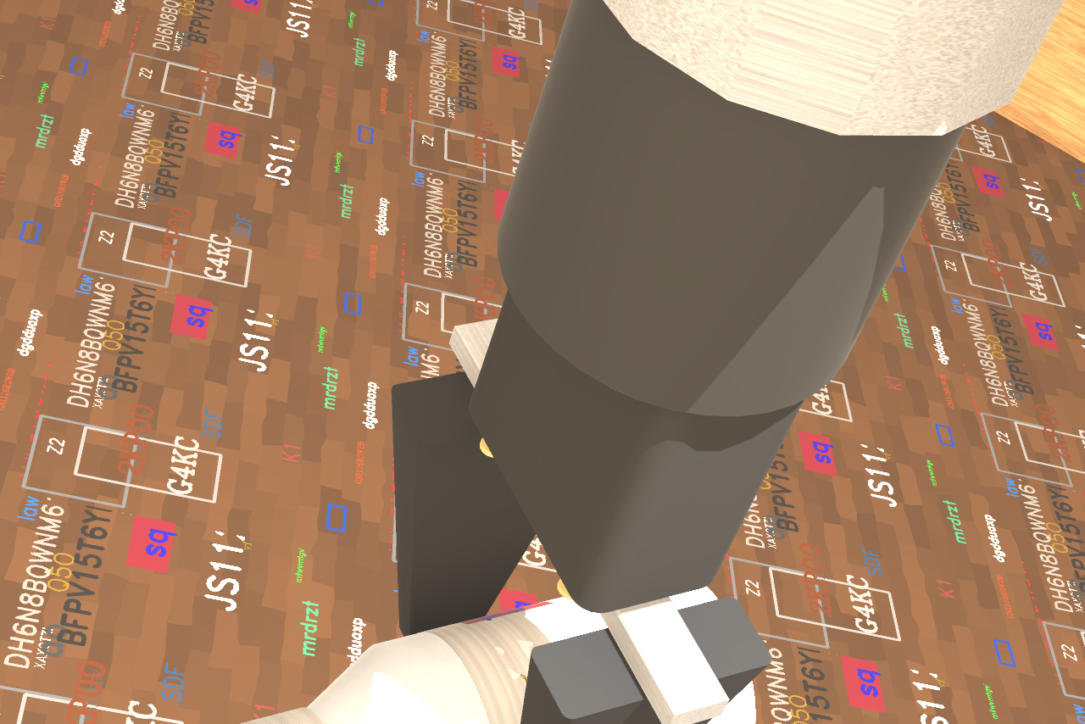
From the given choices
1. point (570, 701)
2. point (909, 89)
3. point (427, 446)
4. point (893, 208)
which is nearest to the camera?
point (909, 89)

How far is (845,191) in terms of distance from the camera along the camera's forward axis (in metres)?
0.304

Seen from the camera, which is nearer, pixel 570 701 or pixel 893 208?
pixel 893 208

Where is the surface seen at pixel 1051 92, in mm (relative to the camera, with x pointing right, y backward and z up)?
(771, -3248, 408)

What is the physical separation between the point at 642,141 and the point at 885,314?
8.148 feet

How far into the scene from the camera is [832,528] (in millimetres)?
2371

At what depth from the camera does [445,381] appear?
1.376 ft

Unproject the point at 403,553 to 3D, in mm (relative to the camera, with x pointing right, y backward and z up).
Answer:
(-29, -444, -40)

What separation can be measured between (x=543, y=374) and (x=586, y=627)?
94 mm

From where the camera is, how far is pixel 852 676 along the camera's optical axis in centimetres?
218.7

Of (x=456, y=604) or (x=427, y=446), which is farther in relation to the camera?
(x=456, y=604)

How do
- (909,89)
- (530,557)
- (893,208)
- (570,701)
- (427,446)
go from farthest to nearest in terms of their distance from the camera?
1. (530,557)
2. (427,446)
3. (570,701)
4. (893,208)
5. (909,89)

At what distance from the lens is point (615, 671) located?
382mm

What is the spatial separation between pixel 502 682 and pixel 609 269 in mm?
139

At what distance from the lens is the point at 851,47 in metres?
0.279

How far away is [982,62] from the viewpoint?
0.286 m

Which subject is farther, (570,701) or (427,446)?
(427,446)

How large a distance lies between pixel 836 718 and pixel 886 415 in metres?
0.542

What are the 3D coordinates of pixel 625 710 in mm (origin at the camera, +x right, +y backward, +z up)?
(15, -380, -62)

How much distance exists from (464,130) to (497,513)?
94.23 inches

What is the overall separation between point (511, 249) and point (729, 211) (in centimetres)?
4.8

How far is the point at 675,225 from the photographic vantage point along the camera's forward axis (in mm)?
311

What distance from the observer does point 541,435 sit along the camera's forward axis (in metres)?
0.378
